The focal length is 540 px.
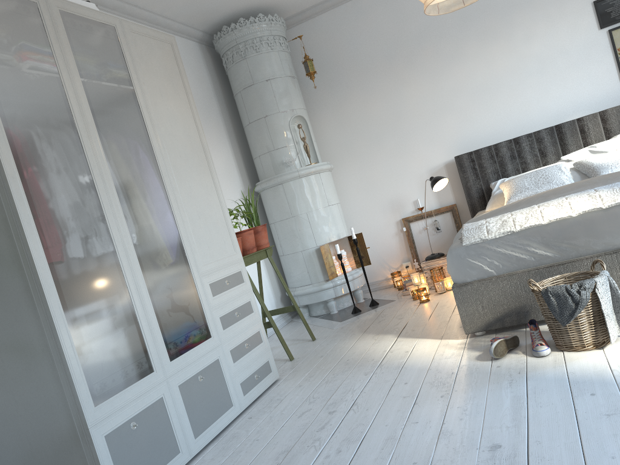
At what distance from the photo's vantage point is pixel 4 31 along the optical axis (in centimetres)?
379

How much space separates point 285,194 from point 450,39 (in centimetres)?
203

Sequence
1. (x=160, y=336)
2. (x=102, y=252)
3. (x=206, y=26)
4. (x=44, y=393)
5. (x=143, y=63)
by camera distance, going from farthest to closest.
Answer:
1. (x=206, y=26)
2. (x=102, y=252)
3. (x=143, y=63)
4. (x=160, y=336)
5. (x=44, y=393)

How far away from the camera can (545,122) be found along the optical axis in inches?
183

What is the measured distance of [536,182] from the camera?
3.99 meters

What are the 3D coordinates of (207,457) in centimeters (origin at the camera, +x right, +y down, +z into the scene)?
(-46, 97, 243)

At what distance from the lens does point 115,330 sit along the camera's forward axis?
331 cm

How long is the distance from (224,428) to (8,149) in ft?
5.40

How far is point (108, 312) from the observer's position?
11.0 feet

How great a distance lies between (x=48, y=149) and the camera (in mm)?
3494

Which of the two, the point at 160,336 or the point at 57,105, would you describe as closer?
the point at 160,336

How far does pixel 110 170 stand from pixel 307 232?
178cm

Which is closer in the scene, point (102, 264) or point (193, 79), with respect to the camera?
point (102, 264)

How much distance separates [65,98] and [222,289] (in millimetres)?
2127

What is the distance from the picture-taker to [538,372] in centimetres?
228

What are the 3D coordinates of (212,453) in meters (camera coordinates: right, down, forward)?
(-0.45, 0.97, 2.47)

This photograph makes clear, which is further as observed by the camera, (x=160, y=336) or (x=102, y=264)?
(x=102, y=264)

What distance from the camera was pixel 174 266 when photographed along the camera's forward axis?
11.5 feet

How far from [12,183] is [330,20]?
3969mm

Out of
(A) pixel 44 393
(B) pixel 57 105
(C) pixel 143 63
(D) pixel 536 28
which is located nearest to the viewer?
(A) pixel 44 393

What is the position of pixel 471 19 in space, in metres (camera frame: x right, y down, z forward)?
(1.43, -1.96, 4.72)

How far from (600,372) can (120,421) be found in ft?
6.23

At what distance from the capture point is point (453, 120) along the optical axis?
4.91m
